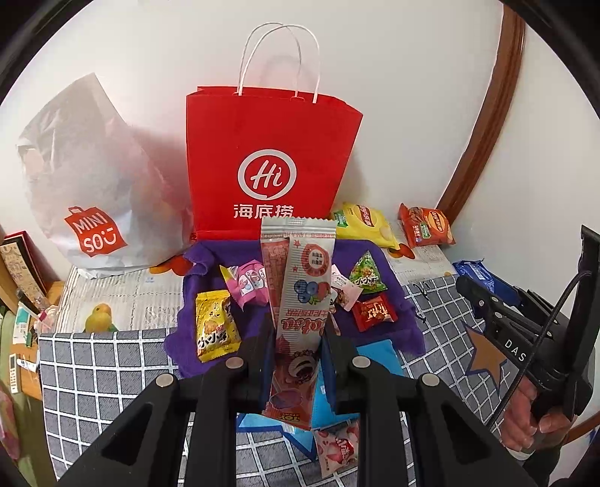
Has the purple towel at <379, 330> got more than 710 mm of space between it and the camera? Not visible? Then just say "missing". no
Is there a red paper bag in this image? yes
